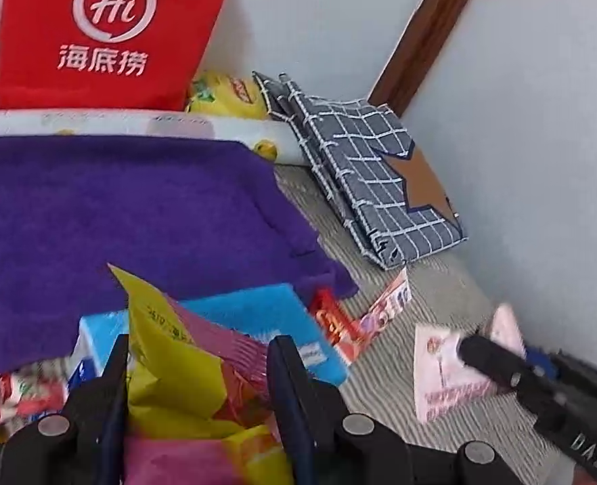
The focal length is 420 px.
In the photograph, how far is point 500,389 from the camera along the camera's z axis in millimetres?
198

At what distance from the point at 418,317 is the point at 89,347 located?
14.33 inches

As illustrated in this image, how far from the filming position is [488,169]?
2.243 feet

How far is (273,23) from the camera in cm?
57.7

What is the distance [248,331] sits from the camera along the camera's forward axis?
25.1cm

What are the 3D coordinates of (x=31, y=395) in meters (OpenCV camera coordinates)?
(-0.132, 0.081, 0.169)

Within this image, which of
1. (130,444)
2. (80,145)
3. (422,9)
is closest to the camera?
(130,444)

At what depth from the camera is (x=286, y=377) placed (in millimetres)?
96

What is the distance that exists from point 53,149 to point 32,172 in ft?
0.100

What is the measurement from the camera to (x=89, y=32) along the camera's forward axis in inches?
13.50

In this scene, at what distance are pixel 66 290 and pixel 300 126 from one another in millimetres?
384

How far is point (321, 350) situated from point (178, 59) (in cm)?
34.3

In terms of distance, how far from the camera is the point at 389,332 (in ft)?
1.364

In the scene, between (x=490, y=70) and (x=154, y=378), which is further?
(x=490, y=70)

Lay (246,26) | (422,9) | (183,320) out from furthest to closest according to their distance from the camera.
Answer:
(422,9), (246,26), (183,320)

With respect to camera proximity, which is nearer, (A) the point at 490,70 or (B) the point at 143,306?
(B) the point at 143,306

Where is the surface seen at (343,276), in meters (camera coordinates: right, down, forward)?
(0.045, 0.034, 0.412)

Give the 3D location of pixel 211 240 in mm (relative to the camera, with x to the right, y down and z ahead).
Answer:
(-80, -1, 379)

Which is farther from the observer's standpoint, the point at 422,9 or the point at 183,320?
the point at 422,9

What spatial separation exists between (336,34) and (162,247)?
1.688ft

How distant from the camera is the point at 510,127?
638 mm

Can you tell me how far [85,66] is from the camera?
367mm

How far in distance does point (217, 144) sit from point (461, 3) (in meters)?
0.566
